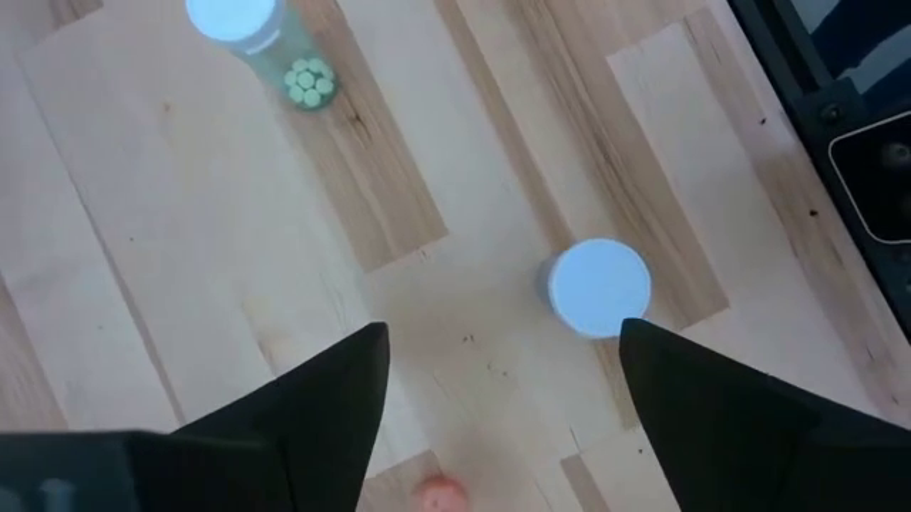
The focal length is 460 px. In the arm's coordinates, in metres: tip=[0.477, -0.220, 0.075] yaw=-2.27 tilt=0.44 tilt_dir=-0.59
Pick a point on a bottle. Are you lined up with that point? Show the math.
Bottle: pixel (254, 27)
Where the gripper would land: (495, 324)
Gap right in the picture ~ -0.070 m
Gap up in the picture ~ 0.086 m
Picture right, in the arm's axes = (cos(yaw), sin(yaw)) = (cos(-2.27), sin(-2.27)) = (-0.644, -0.765)
Picture up, in the arm's axes = (-sin(yaw), cos(yaw)) = (0.765, -0.644)
Move = gap right * picture right + gap up * picture up = -0.070 * (-0.644, -0.765) + 0.086 * (0.765, -0.644) = (0.111, -0.002) m
Goal = tip + move = (0.477, -0.220) + (0.111, -0.002) = (0.588, -0.222) m
Distance to move = sqrt(0.111**2 + (-0.002)**2) = 0.111 m
Lined up (within 0.02 m)? 0.111 >= 0.02, so no
